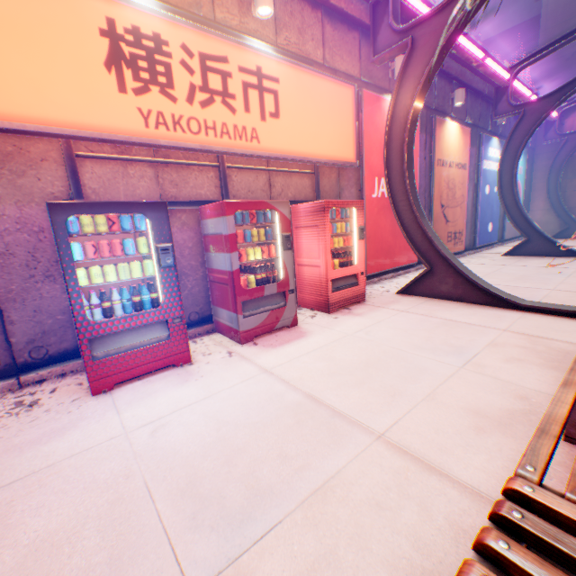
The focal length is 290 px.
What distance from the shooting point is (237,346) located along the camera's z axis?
164 inches

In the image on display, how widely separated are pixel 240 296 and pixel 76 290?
1.91 m

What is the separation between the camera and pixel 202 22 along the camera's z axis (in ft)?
14.1

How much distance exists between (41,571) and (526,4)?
29.6m

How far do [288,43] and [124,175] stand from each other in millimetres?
3971

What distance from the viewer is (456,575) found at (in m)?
0.85

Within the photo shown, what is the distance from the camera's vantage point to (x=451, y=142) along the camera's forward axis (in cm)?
955

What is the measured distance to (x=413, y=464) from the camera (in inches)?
76.9

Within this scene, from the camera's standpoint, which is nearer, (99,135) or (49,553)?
(49,553)

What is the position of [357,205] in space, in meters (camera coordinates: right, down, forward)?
(1.34, -1.58, 5.53)

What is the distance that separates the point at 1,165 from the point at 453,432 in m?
5.25

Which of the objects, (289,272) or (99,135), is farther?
(289,272)

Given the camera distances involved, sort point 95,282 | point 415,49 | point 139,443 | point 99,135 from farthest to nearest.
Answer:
1. point 415,49
2. point 99,135
3. point 95,282
4. point 139,443

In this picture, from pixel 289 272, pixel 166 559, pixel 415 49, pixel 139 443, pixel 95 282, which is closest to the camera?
pixel 166 559

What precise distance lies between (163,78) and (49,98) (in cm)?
138

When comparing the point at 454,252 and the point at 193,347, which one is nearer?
the point at 193,347

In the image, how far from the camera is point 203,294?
16.0 feet

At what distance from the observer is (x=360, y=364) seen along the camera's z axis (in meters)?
3.39

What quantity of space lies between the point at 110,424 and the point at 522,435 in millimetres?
3406

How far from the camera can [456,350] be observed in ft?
11.6

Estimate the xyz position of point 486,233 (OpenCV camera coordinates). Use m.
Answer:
(8.63, -2.37, 12.53)

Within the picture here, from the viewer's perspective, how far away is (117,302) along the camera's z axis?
10.9 ft

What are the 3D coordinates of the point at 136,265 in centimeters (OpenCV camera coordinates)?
(-177, -27, 335)
